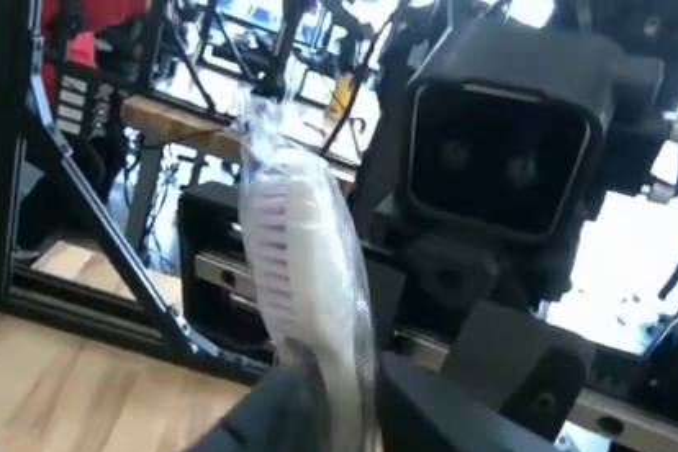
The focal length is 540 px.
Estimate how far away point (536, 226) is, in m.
0.145
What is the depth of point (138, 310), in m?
0.635
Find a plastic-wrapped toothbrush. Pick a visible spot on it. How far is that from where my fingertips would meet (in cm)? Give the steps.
Where the fingertips would meet: pixel (352, 380), depth ~ 10.9 cm
Plastic-wrapped toothbrush: pixel (297, 226), depth ~ 9.5 cm
Forward = object depth - fingertip depth = 9.5 - 10.9 = -1.4 cm
Right of the fingertips ~ -1.1 cm
Down from the fingertips ~ -3.0 cm
Straight-line distance = sqrt(forward**2 + right**2 + down**2) = sqrt((-1.4)**2 + (-1.1)**2 + (-3.0)**2) = 3.5 cm
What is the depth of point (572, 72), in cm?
13.3
